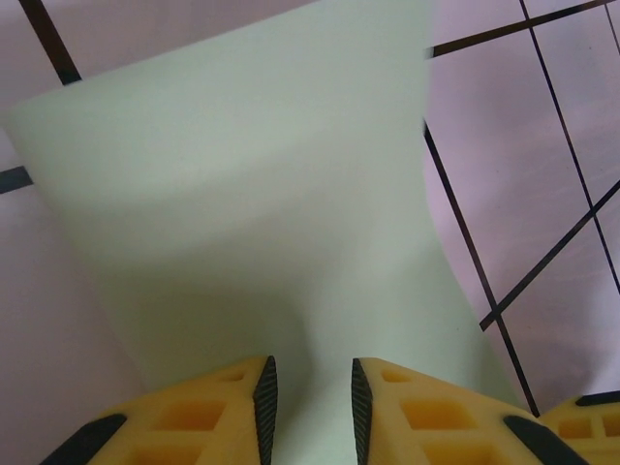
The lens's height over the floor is 0.091 m.
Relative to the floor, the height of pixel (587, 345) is 0.000 m.
